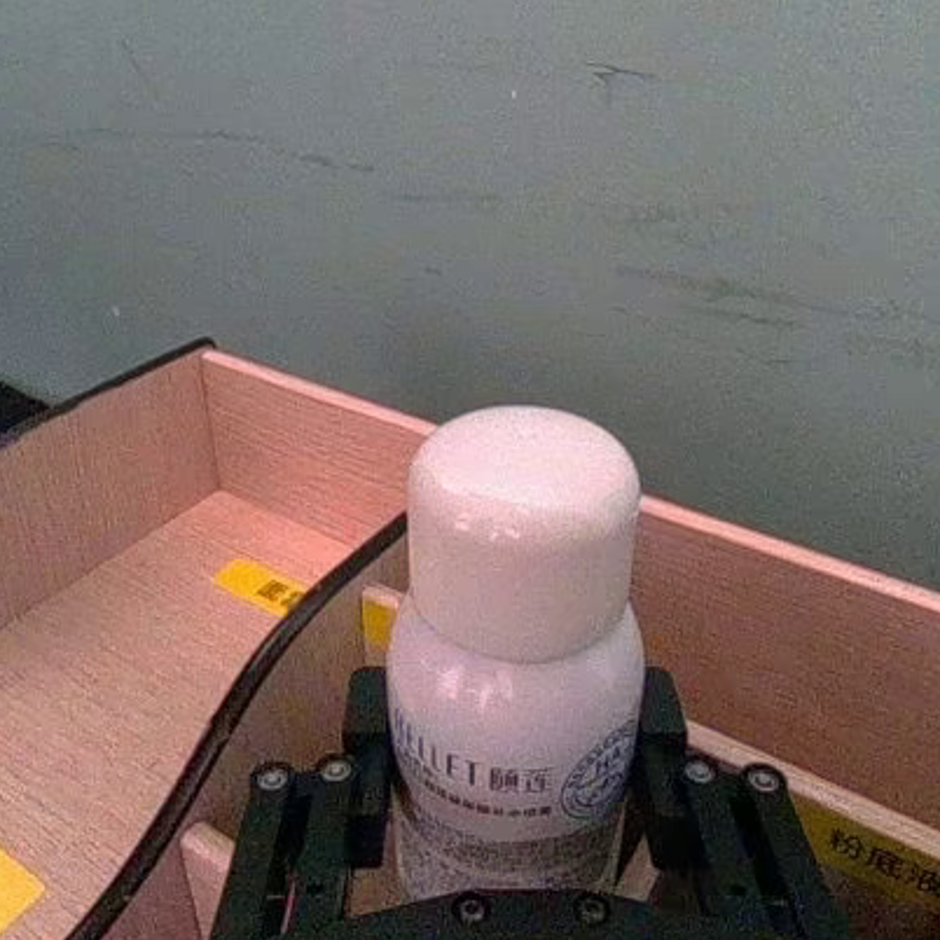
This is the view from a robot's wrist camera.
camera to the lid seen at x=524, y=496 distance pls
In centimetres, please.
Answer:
12.0
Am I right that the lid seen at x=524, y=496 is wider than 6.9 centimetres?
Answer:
No.
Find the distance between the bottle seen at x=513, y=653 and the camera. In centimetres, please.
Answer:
12.7
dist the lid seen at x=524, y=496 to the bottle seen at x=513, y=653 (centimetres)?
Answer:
2.3
